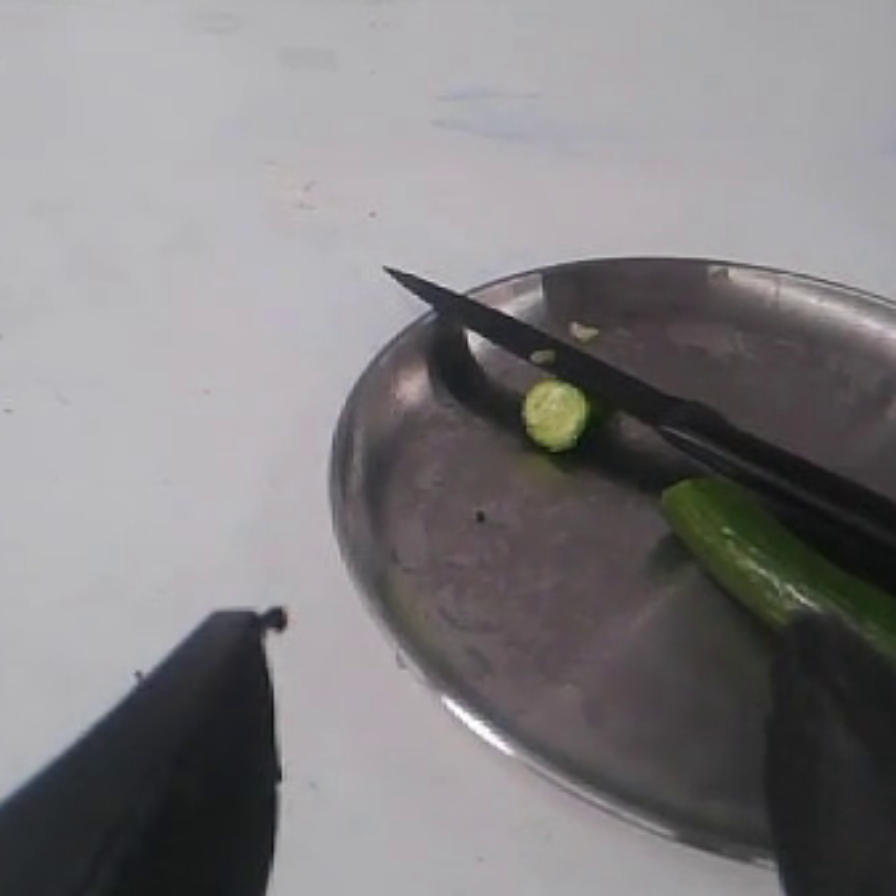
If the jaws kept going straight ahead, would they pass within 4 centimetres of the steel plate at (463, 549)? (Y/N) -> N
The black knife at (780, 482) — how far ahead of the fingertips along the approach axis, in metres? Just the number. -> 0.235
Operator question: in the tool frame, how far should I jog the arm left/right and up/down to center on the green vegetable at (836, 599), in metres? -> right 0.079 and down 0.098
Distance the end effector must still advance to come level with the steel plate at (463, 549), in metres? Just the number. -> 0.210
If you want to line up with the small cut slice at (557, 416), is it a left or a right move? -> right
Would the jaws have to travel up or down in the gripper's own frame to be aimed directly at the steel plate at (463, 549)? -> down
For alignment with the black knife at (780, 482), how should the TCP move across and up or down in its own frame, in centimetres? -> right 7.5 and down 9.2
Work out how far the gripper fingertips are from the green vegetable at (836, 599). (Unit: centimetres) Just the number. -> 22.0
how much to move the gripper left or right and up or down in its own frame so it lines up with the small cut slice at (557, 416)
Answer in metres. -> right 0.013 and down 0.083
